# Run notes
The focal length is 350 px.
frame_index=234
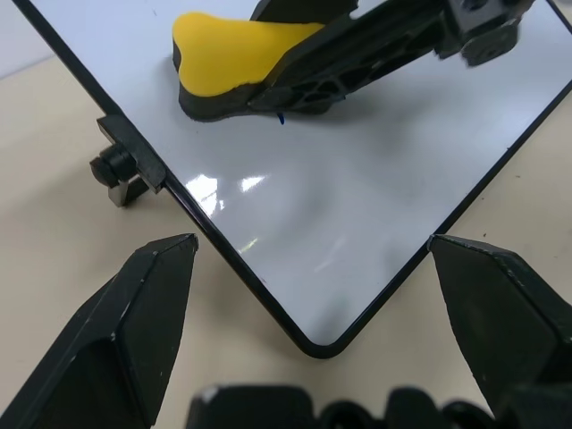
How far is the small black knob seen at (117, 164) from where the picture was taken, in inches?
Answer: 5.0 inches
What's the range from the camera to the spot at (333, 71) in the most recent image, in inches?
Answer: 5.0 inches
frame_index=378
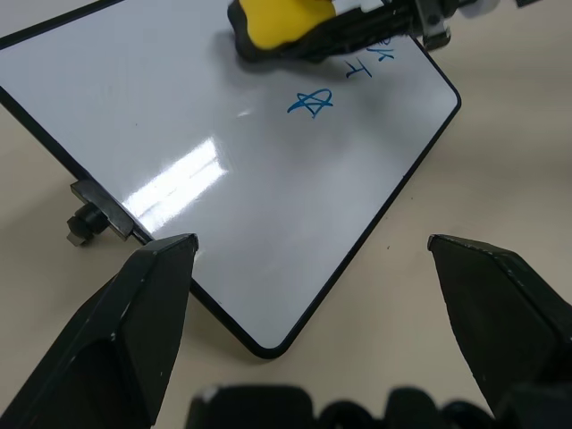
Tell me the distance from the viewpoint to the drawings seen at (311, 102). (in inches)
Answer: 9.3 inches
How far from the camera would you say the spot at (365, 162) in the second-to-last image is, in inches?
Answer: 6.6 inches
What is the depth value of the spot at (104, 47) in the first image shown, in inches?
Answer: 5.4 inches
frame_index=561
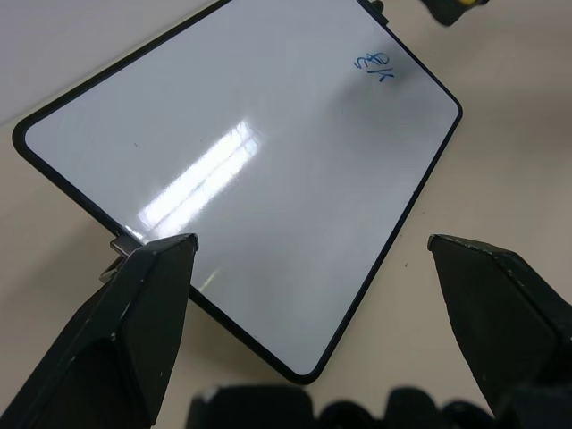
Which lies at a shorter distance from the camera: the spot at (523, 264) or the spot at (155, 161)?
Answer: the spot at (523, 264)
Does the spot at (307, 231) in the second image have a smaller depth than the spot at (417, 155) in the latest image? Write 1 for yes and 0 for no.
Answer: 1
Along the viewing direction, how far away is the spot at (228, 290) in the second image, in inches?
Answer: 7.0 inches
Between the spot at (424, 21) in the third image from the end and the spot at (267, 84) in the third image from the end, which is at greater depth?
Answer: the spot at (267, 84) in the third image from the end
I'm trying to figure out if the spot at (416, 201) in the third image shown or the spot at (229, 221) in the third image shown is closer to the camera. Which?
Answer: the spot at (229, 221) in the third image shown
